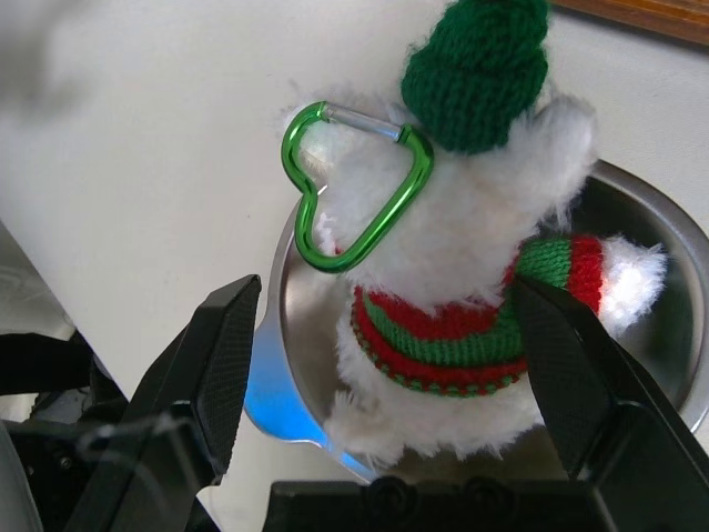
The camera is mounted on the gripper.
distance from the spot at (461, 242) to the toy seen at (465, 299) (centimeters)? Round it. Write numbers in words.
Two centimetres
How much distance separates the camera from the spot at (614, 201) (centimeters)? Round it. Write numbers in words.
Twelve centimetres
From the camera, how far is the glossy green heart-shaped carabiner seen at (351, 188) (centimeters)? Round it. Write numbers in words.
Eleven centimetres
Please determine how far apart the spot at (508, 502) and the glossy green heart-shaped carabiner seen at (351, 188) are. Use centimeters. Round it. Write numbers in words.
Seven centimetres
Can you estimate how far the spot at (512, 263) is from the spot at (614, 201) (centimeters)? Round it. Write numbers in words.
Four centimetres
